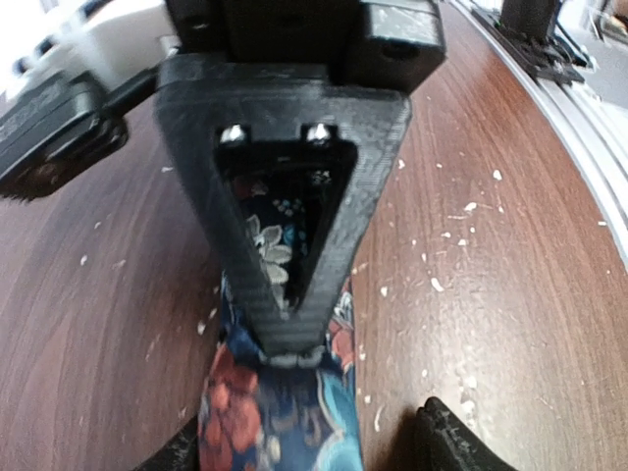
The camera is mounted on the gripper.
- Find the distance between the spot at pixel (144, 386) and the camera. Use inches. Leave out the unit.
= 4.0
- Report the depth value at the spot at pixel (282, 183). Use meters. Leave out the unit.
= 0.117
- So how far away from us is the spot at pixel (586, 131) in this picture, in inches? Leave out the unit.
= 7.3
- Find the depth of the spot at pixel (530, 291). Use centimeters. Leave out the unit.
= 11.8
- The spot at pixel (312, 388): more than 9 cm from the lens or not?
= No
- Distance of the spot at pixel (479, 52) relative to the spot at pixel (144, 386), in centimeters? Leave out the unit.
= 35.6
